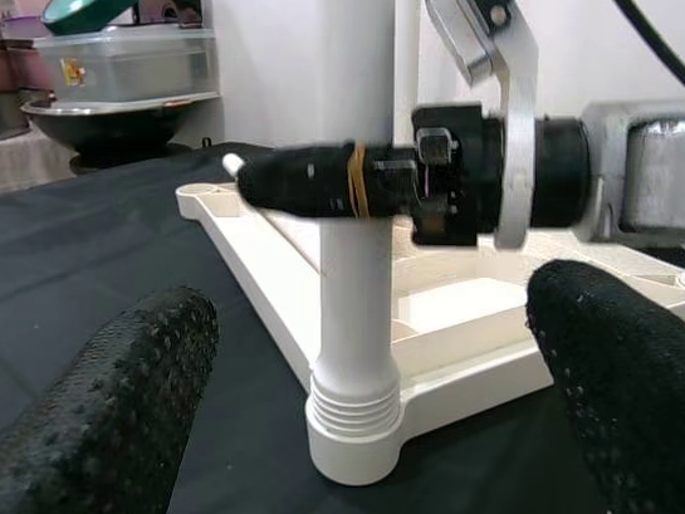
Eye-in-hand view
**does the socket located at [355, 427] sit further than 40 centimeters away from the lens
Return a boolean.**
False

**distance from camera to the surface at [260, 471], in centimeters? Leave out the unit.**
28.3

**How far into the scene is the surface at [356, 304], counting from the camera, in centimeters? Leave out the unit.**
24.7

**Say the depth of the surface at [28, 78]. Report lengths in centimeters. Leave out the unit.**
114.4

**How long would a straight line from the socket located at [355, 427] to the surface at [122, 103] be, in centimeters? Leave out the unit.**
90.8

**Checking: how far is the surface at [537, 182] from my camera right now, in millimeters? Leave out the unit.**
200

